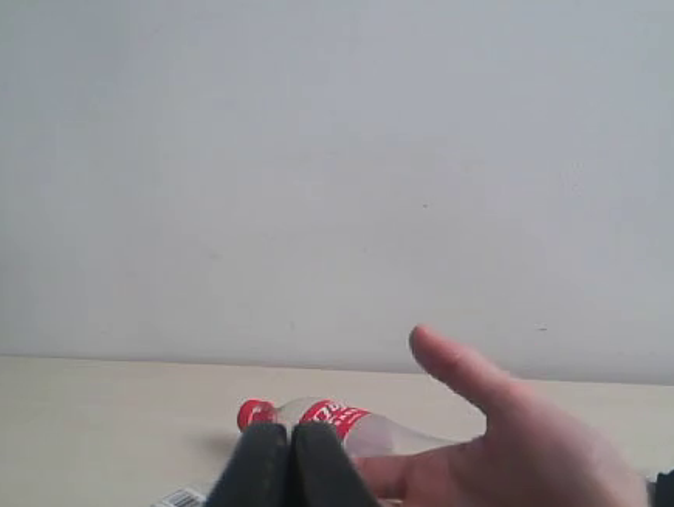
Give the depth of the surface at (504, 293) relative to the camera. Roughly 70.9 cm from the viewpoint.
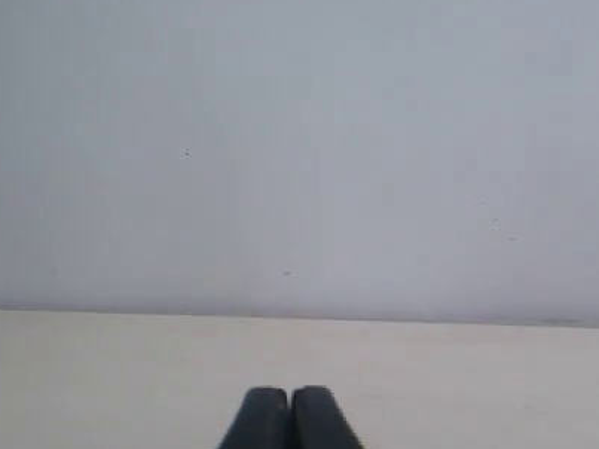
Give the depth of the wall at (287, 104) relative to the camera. Roughly 66.6 cm from the viewpoint.
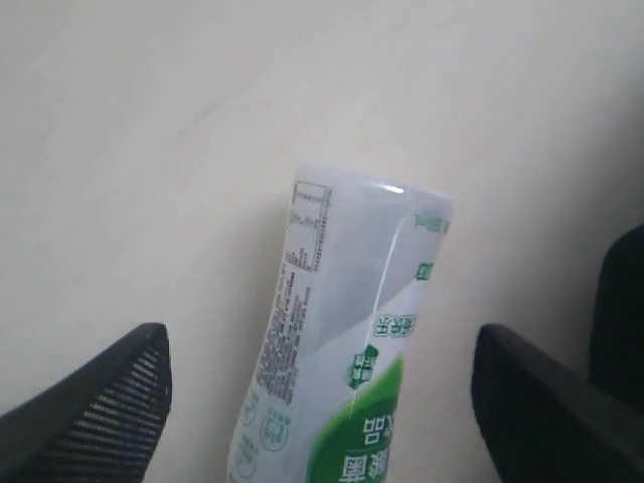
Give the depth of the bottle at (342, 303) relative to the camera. Roughly 17.2 cm from the viewpoint.
